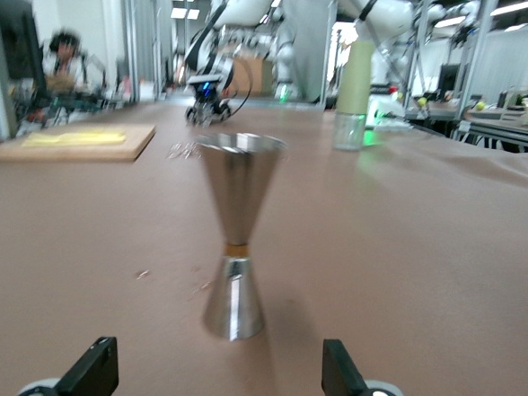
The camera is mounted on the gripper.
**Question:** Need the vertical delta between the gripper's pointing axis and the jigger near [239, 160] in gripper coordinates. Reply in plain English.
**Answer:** Around 3 in up, I think.

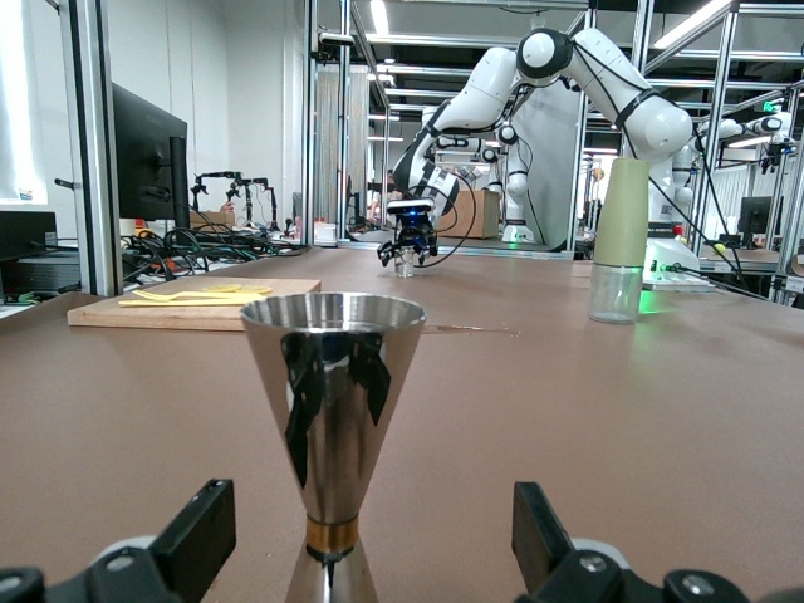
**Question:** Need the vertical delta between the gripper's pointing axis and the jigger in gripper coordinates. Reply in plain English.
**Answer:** Around 2 in up, I think.

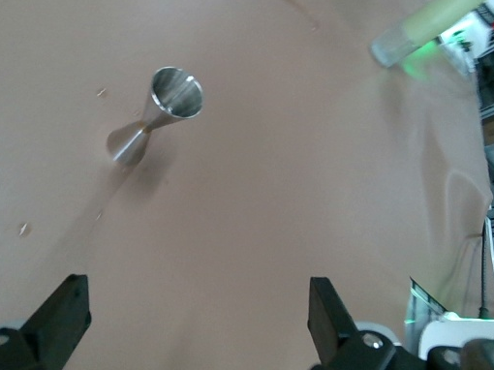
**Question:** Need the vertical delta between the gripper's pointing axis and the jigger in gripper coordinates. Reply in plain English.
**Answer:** Around 3 in up, I think.

